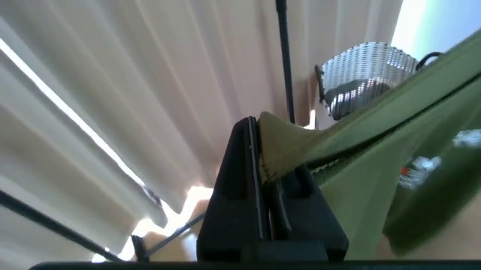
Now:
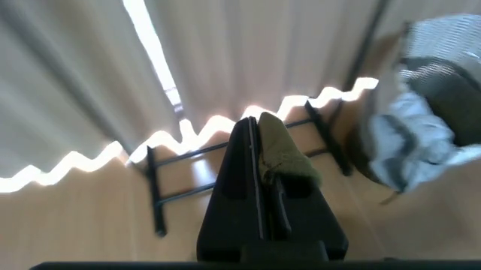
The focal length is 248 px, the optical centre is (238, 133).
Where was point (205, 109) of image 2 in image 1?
[179, 185]
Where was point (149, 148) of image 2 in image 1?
[138, 238]
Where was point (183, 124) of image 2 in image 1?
[164, 207]
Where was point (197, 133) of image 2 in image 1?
[178, 212]
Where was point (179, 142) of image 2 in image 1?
[163, 226]
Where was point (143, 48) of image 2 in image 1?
[103, 155]
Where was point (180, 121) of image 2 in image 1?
[161, 204]
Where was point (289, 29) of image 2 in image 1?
[227, 97]
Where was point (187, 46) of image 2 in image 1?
[143, 140]
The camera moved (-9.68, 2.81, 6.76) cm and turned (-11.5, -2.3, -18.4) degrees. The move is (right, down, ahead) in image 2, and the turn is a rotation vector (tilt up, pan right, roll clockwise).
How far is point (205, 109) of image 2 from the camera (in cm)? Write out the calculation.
Match in image 1: (179, 185)
Lens distortion: small
With the camera's turn undone = (179, 185) rotated by (11.5, 2.3, 18.4) degrees = (185, 116)
Disparity in x = 185 - 205 = -20 px
Pixels from centre = 185 - 238 = -53 px
Depth = (focal length × move right - pixels from centre × move ahead) / disparity = (248 × (-9.68) - (-53) × 6.76) / (-20) = (-2400.64 - (-358.28)) / (-20) = -2042.36 / (-20) = 102.1 cm
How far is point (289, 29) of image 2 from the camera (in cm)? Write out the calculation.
Match in image 1: (227, 97)
Lens distortion: small
With the camera's turn undone = (227, 97) rotated by (11.5, 2.3, 18.4) degrees = (257, 45)
Disparity in x = 257 - 289 = -32 px
Pixels from centre = 257 - 238 = 19 px
Depth = (focal length × move right - pixels from centre × move ahead) / disparity = (248 × (-9.68) - 19 × 6.76) / (-32) = (-2400.64 - 128.44) / (-32) = -2529.08 / (-32) = 79.0 cm
